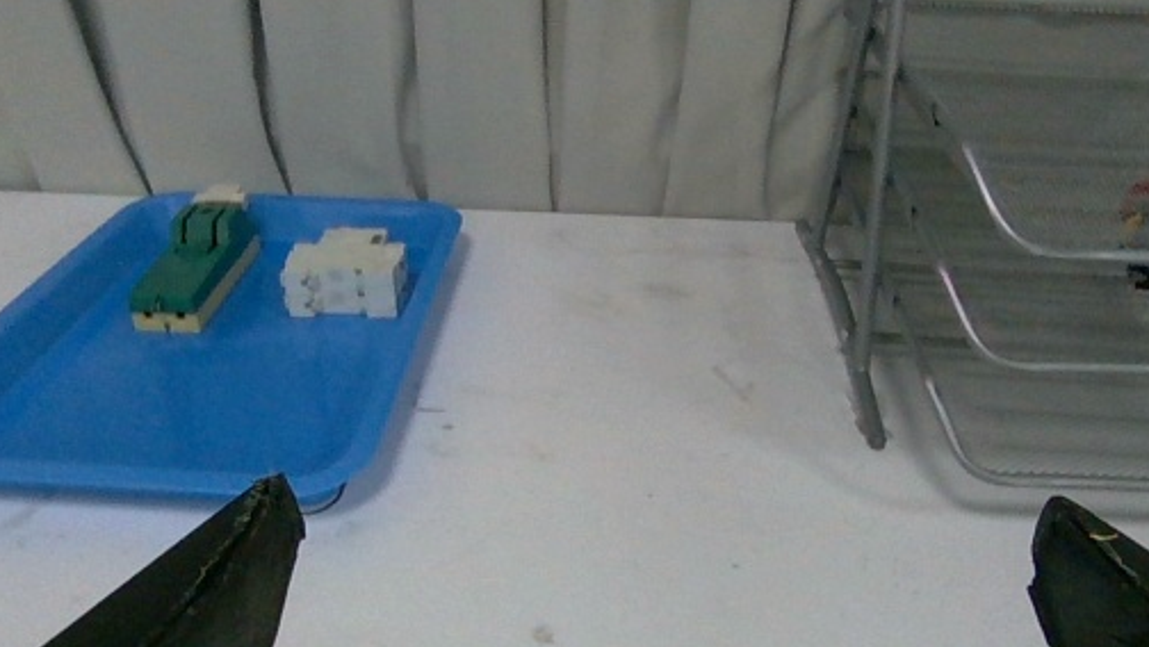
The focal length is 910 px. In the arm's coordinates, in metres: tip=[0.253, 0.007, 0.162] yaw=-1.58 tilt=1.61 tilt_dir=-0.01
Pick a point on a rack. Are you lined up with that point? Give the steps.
Rack: pixel (992, 194)
Spot straight below the gripper: below the picture
Offset right in the picture ≈ 0.175 m
Offset up in the picture ≈ 0.286 m
Picture right, in the arm's axes = (cos(yaw), sin(yaw)) = (cos(-1.58), sin(-1.58)) = (-0.009, -1.000)
Picture up, in the arm's axes = (-sin(yaw), cos(yaw)) = (1.000, -0.009)
Move = offset right × picture right + offset up × picture up = 0.175 × (-0.009, -1.000) + 0.286 × (1.000, -0.009) = (0.284, -0.178) m
Target = tip + move = (0.253, 0.007) + (0.284, -0.178) = (0.537, -0.171) m
Length of the move = √(0.284² + (-0.178)²) = 0.335 m
Lined up (within 0.02 m)? 0.335 ≥ 0.02, so no
